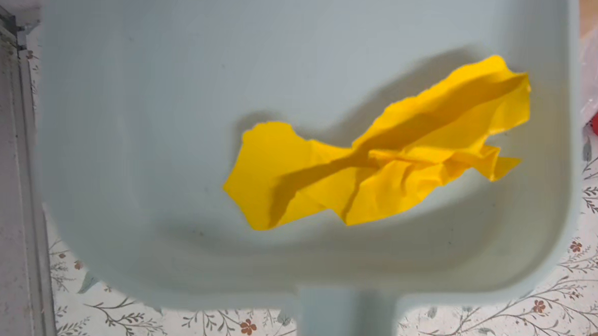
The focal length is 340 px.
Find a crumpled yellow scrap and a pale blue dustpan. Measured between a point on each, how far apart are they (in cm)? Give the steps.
Crumpled yellow scrap: pixel (380, 154), depth ≈ 9.9 cm
Pale blue dustpan: pixel (301, 74), depth ≈ 10.0 cm
Gap in the image plane ≈ 3.2 cm
Depth gap = 10.0 - 9.9 = 0.1 cm
Distance = √(gap in the image plane² + depth gap²) = √(3.2² + 0.1²) = 3.2 cm
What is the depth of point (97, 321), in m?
0.42
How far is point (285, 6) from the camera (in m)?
0.10
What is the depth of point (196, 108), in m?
0.10
